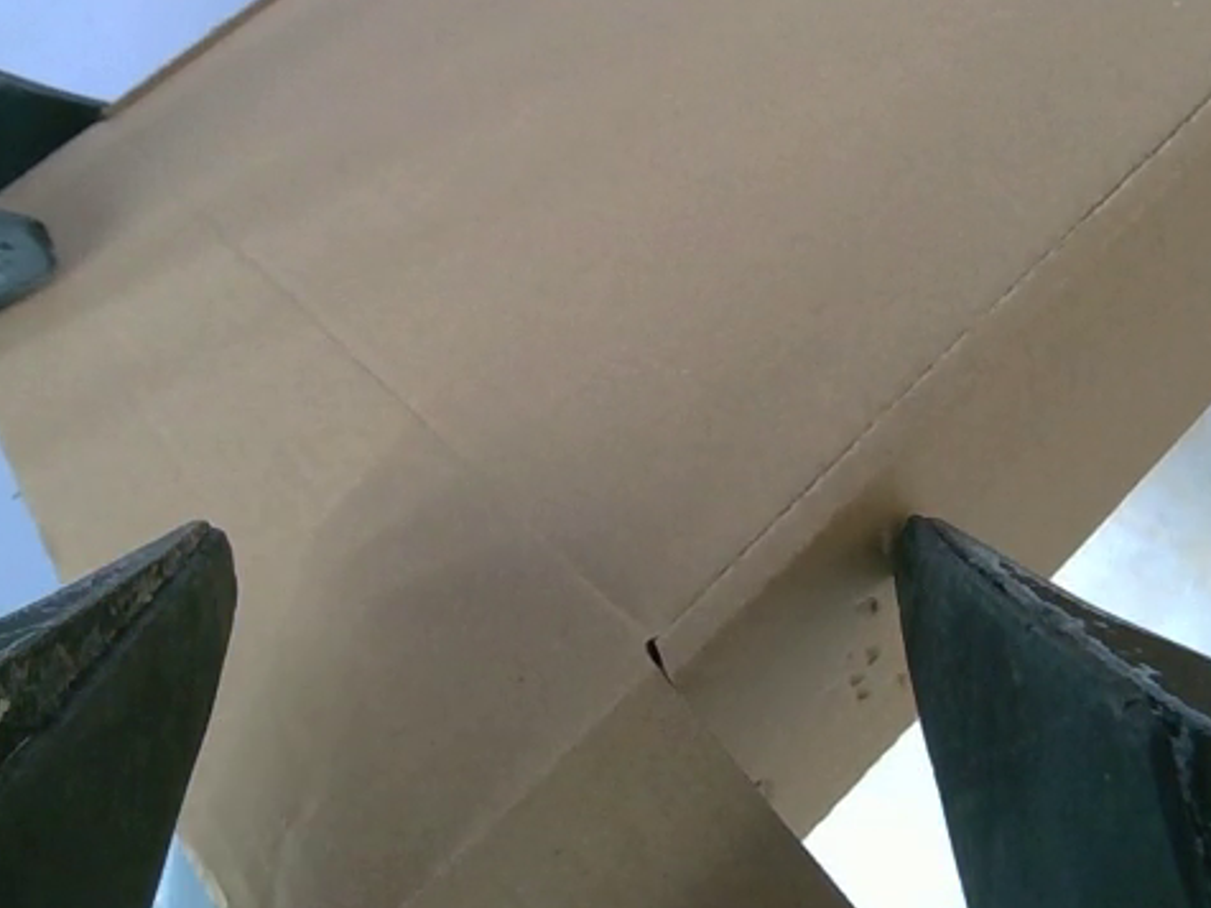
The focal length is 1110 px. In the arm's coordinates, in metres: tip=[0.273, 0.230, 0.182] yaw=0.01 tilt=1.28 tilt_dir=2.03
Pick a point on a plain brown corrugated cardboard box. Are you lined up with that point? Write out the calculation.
Plain brown corrugated cardboard box: pixel (738, 207)
Going straight down, the gripper lands at: (562, 539)
Gap right in the picture ≈ 0.003 m
Gap up in the picture ≈ 0.052 m
Picture right, in the arm's axes = (cos(yaw), sin(yaw)) = (cos(0.01), sin(0.01)) = (1.000, 0.010)
Picture up, in the arm's axes = (-sin(yaw), cos(yaw)) = (-0.010, 1.000)
Move = gap right × picture right + gap up × picture up = 0.003 × (1.000, 0.010) + 0.052 × (-0.010, 1.000) = (0.002, 0.052) m
Goal = tip + move = (0.273, 0.230) + (0.002, 0.052) = (0.275, 0.282) m
Length of the move = √(0.002² + 0.052²) = 0.052 m
Lined up (within 0.02 m)? 0.052 ≥ 0.02, so no
